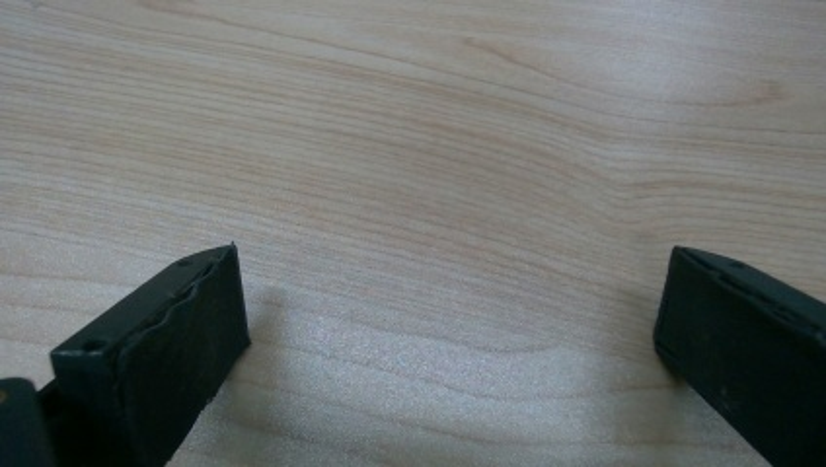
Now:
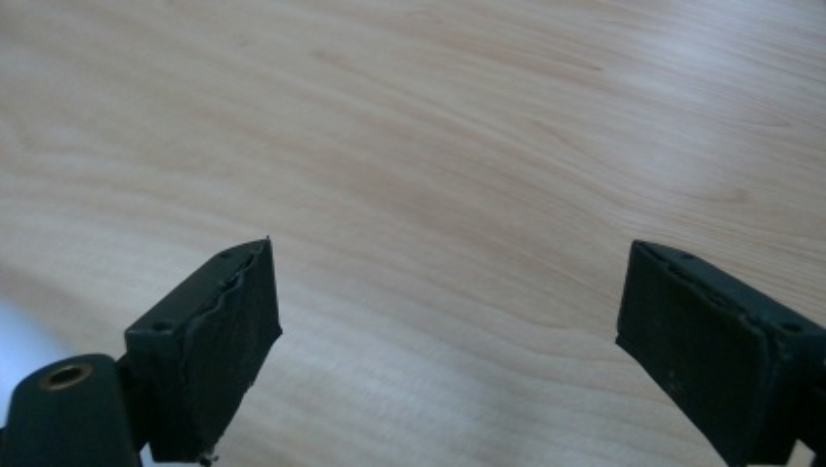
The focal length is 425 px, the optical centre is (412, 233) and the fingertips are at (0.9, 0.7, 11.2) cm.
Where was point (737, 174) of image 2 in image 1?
[760, 59]
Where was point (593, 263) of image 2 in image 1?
[573, 235]
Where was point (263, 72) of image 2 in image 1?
[67, 41]
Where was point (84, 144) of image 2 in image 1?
out of view
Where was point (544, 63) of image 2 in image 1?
out of view
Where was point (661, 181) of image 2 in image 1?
[655, 92]
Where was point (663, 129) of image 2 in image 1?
[645, 17]
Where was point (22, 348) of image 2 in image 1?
out of view
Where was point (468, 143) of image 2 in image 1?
[369, 87]
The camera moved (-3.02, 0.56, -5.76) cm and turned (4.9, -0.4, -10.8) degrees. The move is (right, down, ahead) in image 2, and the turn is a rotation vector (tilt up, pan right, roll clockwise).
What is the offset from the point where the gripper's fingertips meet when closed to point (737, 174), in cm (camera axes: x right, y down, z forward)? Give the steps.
In image 1: (760, 59)
Lens distortion: small
Without the rotation = (760, 59) rotated by (-4.9, 0.4, 10.8) degrees = (779, 165)
Shift in x = 779 - 737 = 42 px
Pixels from centre = 779 - 412 = 367 px
Depth = (focal length * move right - pixels from centre * move ahead) / shift = (425 * (-3.02) - 367 * (-5.76)) / 42 = (-1283.5 - (-2113.92)) / 42 = 830.42 / 42 = 19.8 cm
Right of the camera ~ 15.3 cm
Down from the camera ~ -2.8 cm
From the fingertips = (right, down, depth) - fingertips = (15.3, -2.8, 19.8) - (0.9, 0.7, 11.2) = (14.4, -3.5, 8.6) cm
Between the fingers? no
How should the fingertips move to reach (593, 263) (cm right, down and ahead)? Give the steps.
In image 1: (573, 235)
Lens distortion: small
Without the rotation = (573, 235) rotated by (-4.9, 0.4, 10.8) degrees = (571, 302)
Shift in y = 302 - 263 = 39 px
Pixels from centre = 302 - 233 = 69 px
Depth = (focal length * move down - pixels from centre * move ahead) / shift = (425 * 0.56 - 69 * (-5.76)) / 39 = (238 - (-397.44)) / 39 = 635.44 / 39 = 16.3 cm
Right of the camera = (x - centre x) * depth / focal length = (593 - 412) * 16.3 / 425 = 6.9 cm
Down from the camera = (y - centre y) * depth / focal length = (263 - 233) * 16.3 / 425 = 1.2 cm
From the fingertips = (right, down, depth) - fingertips = (6.9, 1.2, 16.3) - (0.9, 0.7, 11.2) = (6.0, 0.5, 5.1) cm
Between the fingers? no
